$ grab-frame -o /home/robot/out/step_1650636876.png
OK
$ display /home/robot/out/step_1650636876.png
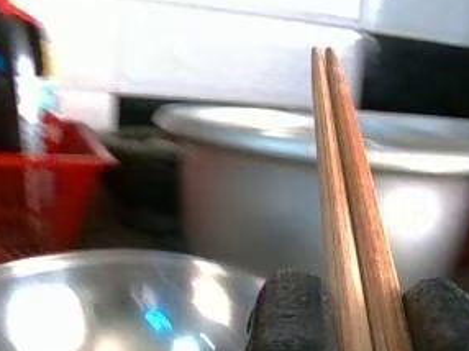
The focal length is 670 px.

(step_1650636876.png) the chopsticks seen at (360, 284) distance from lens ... 10.1 cm
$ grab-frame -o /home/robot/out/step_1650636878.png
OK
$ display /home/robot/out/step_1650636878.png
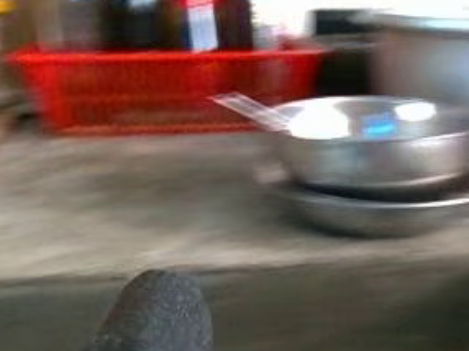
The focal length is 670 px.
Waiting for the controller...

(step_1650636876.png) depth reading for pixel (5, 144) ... 50.3 cm
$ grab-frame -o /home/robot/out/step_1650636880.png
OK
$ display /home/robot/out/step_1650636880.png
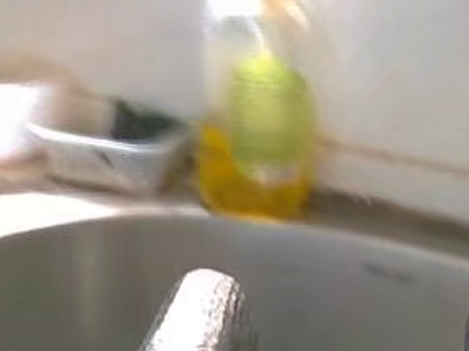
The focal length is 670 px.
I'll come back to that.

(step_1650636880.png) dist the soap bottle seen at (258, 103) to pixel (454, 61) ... 12.4 cm
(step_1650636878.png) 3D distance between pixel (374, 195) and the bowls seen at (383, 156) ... 2.7 cm
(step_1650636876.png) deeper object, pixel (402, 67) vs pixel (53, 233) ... Pixel (402, 67)
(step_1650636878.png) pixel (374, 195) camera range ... 40.4 cm
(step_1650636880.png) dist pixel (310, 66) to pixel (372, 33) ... 5.8 cm
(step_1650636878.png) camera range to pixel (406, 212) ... 39.1 cm
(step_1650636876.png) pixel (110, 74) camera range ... 73.6 cm
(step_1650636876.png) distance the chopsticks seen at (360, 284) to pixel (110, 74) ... 66.3 cm
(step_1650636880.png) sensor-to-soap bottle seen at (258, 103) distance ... 38.1 cm
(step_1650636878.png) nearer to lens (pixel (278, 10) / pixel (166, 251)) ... Pixel (166, 251)
